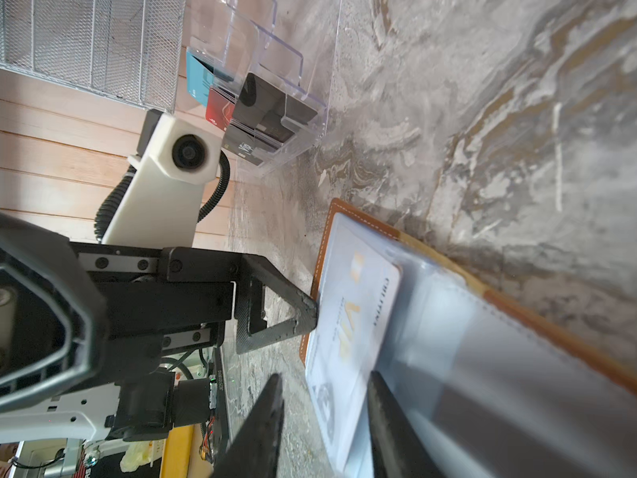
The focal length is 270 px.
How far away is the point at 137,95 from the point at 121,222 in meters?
0.439

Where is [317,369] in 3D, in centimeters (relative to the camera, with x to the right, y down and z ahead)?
(0.0, 6.5, 14.3)

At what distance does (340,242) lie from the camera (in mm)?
134

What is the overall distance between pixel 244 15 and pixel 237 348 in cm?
21.2

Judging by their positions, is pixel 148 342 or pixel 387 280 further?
pixel 148 342

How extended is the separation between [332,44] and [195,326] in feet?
0.704

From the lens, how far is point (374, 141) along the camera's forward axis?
0.137 m

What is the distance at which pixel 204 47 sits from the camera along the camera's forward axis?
23.5 centimetres

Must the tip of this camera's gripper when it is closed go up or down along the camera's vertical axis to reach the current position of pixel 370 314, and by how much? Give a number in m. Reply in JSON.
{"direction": "up", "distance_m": 0.022}

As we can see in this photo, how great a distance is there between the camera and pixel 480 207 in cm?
8.2

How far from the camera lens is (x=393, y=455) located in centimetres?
6.5

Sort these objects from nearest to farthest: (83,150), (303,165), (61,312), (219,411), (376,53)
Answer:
(61,312), (376,53), (303,165), (219,411), (83,150)

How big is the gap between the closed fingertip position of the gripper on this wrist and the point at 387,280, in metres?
0.043

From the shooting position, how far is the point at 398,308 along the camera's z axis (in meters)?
0.092

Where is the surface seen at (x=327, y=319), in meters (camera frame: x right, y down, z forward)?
(0.005, 0.039, 0.138)

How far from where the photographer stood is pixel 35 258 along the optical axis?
0.095 meters

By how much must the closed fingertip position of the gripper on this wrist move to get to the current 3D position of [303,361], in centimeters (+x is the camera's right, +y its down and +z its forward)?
(-1.0, 2.5, 7.8)

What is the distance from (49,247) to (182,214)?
75 mm

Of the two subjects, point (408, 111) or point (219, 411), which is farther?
point (219, 411)

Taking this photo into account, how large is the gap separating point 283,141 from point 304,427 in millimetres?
221

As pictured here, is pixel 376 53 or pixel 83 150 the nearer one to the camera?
pixel 376 53

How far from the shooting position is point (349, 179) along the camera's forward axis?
15.6cm

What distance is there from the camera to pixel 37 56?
15.81 inches

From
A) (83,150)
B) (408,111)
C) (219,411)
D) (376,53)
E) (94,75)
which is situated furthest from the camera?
(83,150)

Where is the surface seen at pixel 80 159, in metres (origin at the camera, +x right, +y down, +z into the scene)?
(-0.491, -0.155, 0.560)

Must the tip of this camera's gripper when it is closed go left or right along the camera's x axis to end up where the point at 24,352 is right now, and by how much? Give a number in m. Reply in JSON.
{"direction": "left", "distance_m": 0.114}
